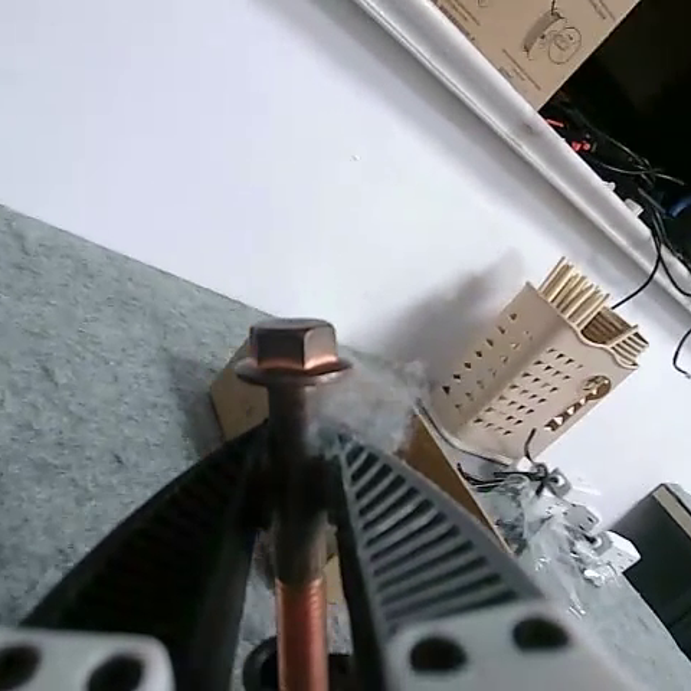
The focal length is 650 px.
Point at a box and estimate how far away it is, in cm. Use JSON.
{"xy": [537, 42], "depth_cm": 52.3}
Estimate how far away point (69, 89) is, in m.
0.40
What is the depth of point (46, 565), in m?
0.24
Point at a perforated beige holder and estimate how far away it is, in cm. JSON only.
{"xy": [556, 351], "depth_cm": 54.9}
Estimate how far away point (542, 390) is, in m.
0.57
